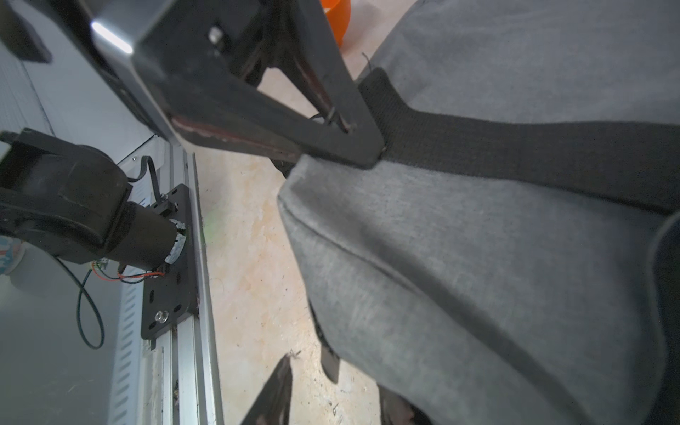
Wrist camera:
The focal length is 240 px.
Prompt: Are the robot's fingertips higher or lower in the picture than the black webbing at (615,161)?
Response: The robot's fingertips are lower in the picture.

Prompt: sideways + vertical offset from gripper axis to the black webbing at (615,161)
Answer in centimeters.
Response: It's 10.1 centimeters right and 6.7 centimeters up.

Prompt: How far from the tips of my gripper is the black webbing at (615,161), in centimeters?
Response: Looks like 12.4 centimeters.

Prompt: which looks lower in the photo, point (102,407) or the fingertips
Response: In the photo, point (102,407) appears lower than the fingertips.

